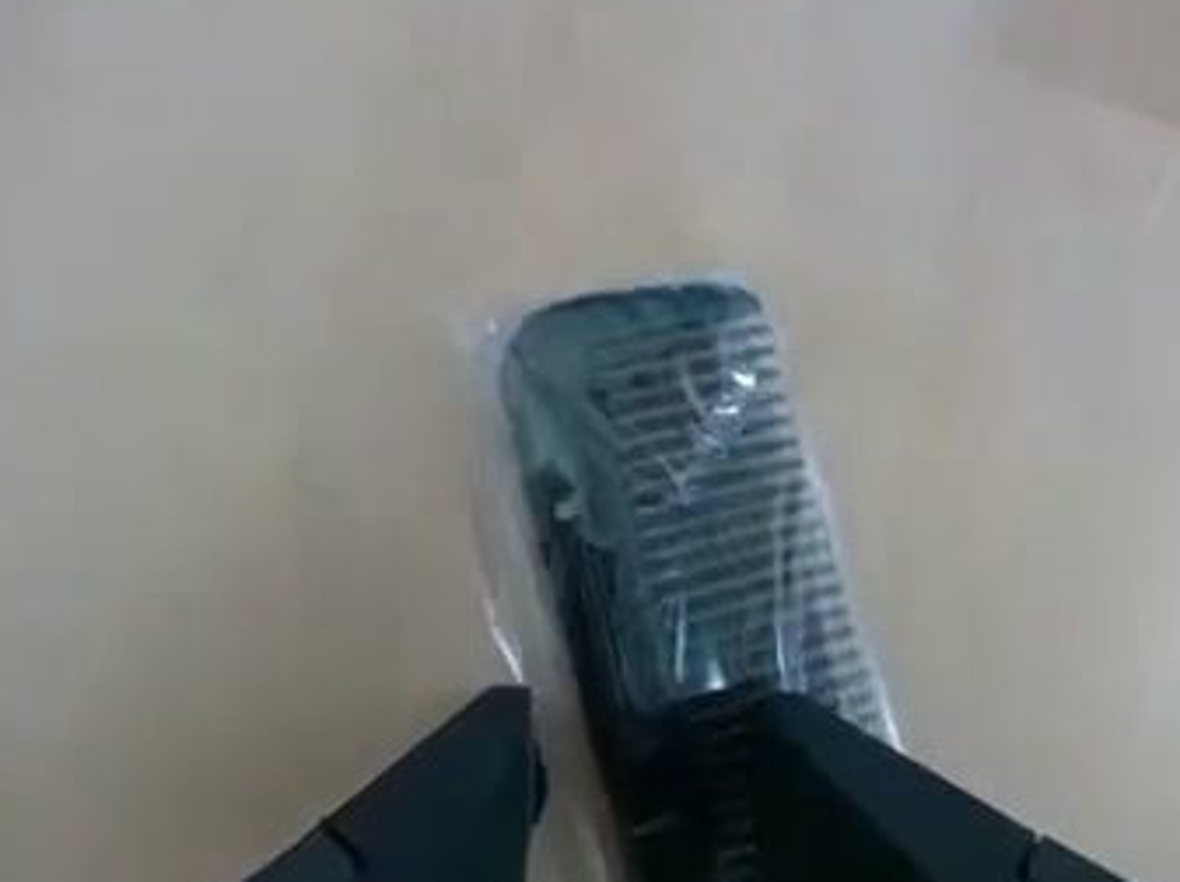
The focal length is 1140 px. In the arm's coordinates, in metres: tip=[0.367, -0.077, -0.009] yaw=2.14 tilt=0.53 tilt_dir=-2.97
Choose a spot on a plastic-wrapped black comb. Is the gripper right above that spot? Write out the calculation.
Plastic-wrapped black comb: pixel (670, 565)
Spot straight below the gripper: (636, 737)
Error right in the picture ≈ 0.001 m
Error up in the picture ≈ 0.016 m
Picture right, in the arm's axes = (cos(yaw), sin(yaw)) = (cos(2.14), sin(2.14)) = (-0.539, 0.842)
Picture up, in the arm's axes = (-sin(yaw), cos(yaw)) = (-0.842, -0.539)
Move = error right * picture right + error up * picture up = 0.001 * (-0.539, 0.842) + 0.016 * (-0.842, -0.539) = (-0.014, -0.008) m
Goal = tip + move = (0.367, -0.077) + (-0.014, -0.008) = (0.353, -0.085) m
Length of the move = sqrt((-0.014)^2 + (-0.008)^2) = 0.016 m
Lined up (within 0.02 m)? 0.016 < 0.02, so yes
